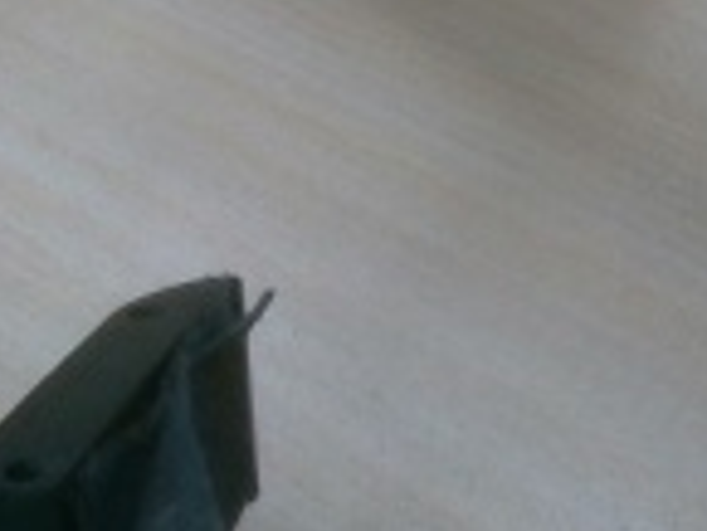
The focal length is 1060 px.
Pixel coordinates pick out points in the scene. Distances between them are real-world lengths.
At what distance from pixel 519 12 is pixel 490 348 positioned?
56 millimetres

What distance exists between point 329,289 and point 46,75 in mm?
54

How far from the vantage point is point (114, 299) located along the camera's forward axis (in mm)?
138

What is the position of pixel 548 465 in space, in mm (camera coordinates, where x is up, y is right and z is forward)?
(-23, 23, 122)

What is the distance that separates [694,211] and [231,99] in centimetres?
6.6

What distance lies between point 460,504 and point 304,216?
0.04 metres

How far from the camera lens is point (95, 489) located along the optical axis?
0.07 meters

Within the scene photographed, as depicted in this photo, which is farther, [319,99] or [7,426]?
[319,99]

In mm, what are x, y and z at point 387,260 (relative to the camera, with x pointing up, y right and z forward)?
(1, 5, 138)

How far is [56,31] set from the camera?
0.16 meters

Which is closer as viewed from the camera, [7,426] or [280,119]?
[7,426]

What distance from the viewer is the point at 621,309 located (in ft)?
0.43

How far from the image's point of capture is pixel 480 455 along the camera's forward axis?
0.12 metres

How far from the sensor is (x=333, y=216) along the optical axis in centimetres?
14.2

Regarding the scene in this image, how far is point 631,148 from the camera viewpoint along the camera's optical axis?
5.67 inches

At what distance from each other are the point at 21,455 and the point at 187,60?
9.7 cm

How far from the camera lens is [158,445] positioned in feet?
0.25

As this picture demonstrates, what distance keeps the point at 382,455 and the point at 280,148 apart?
0.05 m

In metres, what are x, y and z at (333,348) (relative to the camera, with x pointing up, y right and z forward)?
(-0.010, -0.002, 0.133)

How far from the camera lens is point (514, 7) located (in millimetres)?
159
